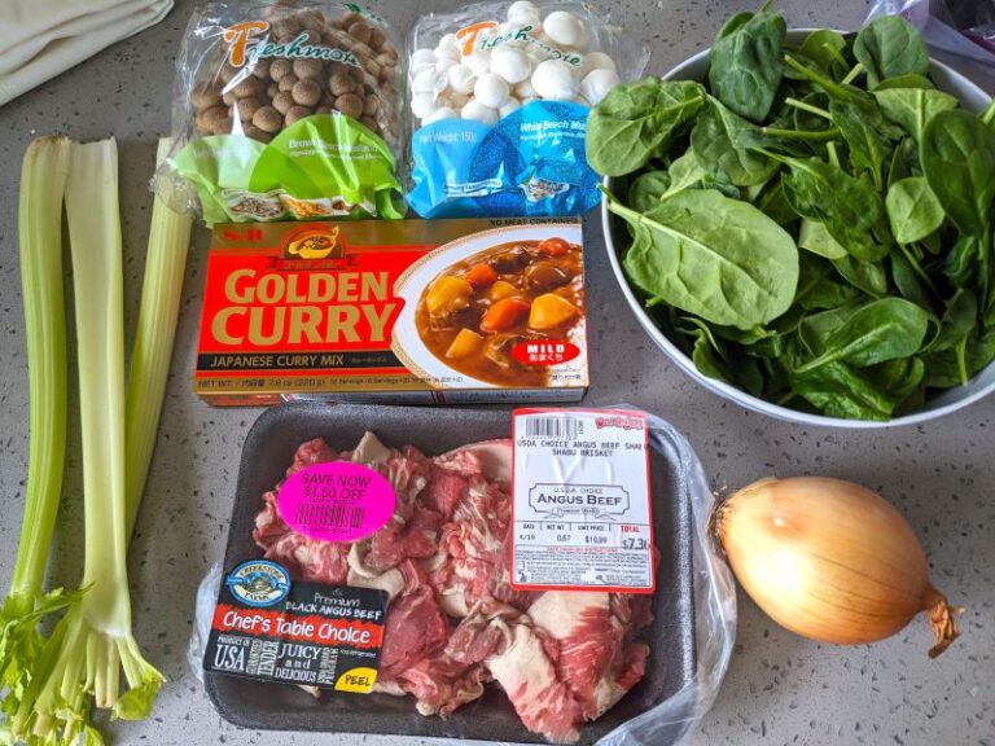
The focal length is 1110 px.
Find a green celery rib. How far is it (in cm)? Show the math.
Position in the image: (102, 440)
Edges: (87, 741), (108, 140)
Span in the image = sqrt((108 - 87)^2 + (741 - 140)^2) = 601 px
Real span: about 27.7 cm
Distance from the camera = focal length * real span / span in the image = 1110 * 27.7 / 601 = 51.2 cm
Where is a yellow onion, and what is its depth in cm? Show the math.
Position in the image: (831, 560)
Edges: (719, 505), (958, 632)
Span in the image = sqrt((958 - 719)^2 + (632 - 505)^2) = 271 px
Real span: about 11.1 cm
Distance from the camera = focal length * real span / span in the image = 1110 * 11.1 / 271 = 45.5 cm
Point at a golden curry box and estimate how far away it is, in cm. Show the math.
Position in the image: (393, 311)
Edges: (202, 315), (583, 307)
Span in the image = sqrt((583 - 202)^2 + (315 - 307)^2) = 381 px
Real span: about 17.9 cm
Distance from the camera = focal length * real span / span in the image = 1110 * 17.9 / 381 = 52.1 cm
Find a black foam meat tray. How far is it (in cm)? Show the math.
Position in the image: (492, 705)
Edges: (228, 534), (691, 643)
Span in the image = sqrt((691 - 228)^2 + (643 - 534)^2) = 476 px
Real span: about 20.7 cm
Distance from the camera = focal length * real span / span in the image = 1110 * 20.7 / 476 = 48.3 cm
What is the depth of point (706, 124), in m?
0.47
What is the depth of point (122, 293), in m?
0.56
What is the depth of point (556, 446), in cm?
49.5
